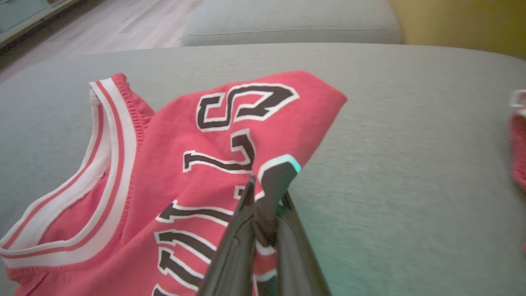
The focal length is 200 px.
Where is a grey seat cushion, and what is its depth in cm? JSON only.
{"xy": [227, 21], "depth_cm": 50.7}
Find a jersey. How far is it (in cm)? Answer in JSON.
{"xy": [117, 235], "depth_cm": 14.8}
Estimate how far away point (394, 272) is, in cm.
14.4
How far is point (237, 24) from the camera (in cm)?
49.9
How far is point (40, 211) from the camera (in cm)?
16.8
